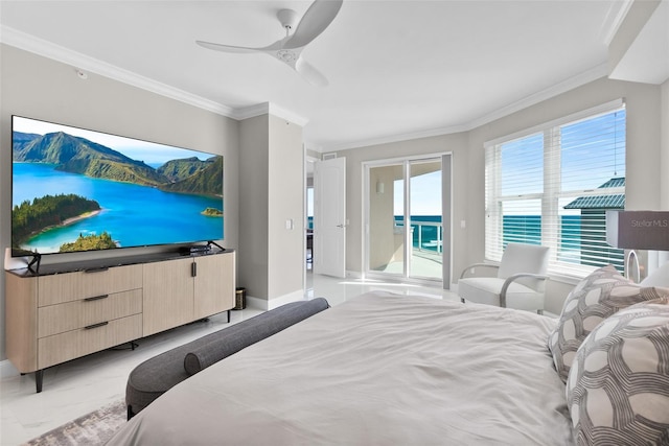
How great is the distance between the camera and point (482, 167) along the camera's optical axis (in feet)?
14.4

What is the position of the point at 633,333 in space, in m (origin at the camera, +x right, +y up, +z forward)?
(0.76, -0.28, 0.78)

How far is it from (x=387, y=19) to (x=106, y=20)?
1.99m

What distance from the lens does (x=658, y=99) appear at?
2.37 meters

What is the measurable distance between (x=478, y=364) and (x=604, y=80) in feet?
10.5

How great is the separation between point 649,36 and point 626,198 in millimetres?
1408

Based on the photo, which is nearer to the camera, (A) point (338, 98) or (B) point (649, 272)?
(B) point (649, 272)

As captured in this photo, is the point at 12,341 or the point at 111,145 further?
the point at 111,145

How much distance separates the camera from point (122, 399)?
6.54ft

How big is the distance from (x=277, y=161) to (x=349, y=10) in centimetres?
219

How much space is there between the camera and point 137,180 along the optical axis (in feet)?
9.54

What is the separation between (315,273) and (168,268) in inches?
142

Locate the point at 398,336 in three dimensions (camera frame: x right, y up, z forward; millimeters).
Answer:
(298, -527, 1410)

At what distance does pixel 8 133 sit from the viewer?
230 cm

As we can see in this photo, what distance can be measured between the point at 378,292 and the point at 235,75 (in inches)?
98.0

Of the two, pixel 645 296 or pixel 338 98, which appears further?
pixel 338 98

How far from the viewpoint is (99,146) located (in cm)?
262

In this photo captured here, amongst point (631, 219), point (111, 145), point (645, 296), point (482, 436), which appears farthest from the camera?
point (111, 145)

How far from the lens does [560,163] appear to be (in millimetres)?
3342

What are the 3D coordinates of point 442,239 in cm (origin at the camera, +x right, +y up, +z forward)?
(178, -28, 502)

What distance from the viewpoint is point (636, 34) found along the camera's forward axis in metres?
1.85

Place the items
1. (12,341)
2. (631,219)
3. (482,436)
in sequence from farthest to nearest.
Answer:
(12,341)
(631,219)
(482,436)

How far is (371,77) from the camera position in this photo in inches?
120
